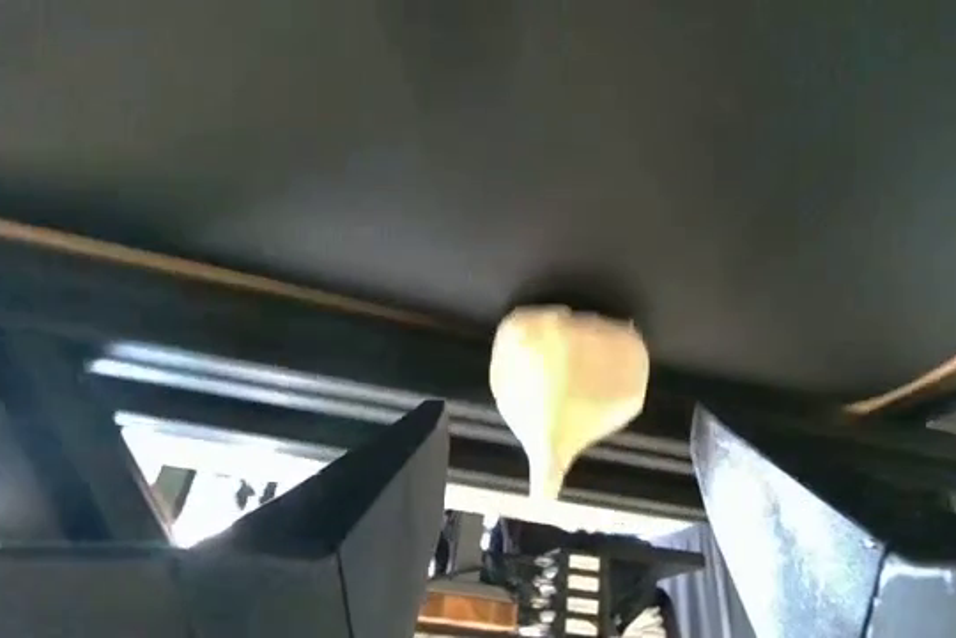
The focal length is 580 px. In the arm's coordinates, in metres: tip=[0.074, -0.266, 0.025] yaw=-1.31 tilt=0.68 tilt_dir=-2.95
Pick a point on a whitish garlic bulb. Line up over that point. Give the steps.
Whitish garlic bulb: at (565, 378)
Where the gripper would land: (573, 398)
Gap right in the picture: about -0.002 m
Gap up in the picture: about 0.001 m
Picture right, in the arm's axes = (cos(yaw), sin(yaw)) = (cos(-1.31), sin(-1.31)) = (0.258, -0.966)
Picture up, in the arm's axes = (-sin(yaw), cos(yaw)) = (0.966, 0.258)
Move = gap right * picture right + gap up * picture up = -0.002 * (0.258, -0.966) + 0.001 * (0.966, 0.258) = (0.000, 0.002) m
Target = tip + move = (0.074, -0.266) + (0.000, 0.002) = (0.074, -0.264) m
Length of the move = sqrt(0.000^2 + 0.002^2) = 0.002 m
Lined up before the move (within 0.02 m)? 0.002 < 0.02, so yes
